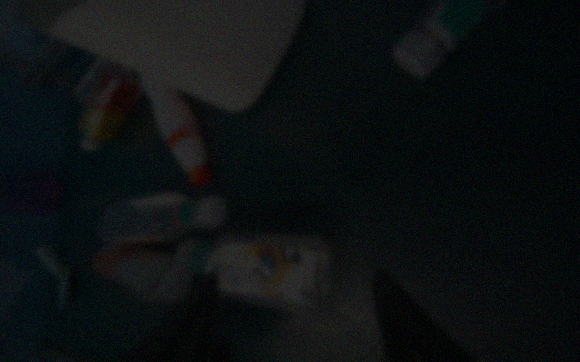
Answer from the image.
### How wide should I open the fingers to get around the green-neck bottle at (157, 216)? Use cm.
Roughly 6.5 centimeters.

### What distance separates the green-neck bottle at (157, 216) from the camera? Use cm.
Roughly 27.8 centimeters.

